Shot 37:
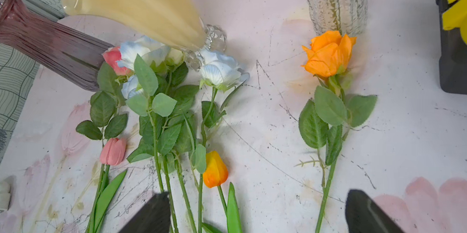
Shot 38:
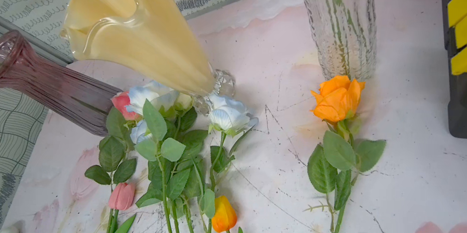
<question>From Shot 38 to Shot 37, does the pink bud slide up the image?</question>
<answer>yes</answer>
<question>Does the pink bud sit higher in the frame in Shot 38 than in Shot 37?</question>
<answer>no</answer>
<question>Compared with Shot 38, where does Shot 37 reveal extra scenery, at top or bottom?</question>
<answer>bottom</answer>
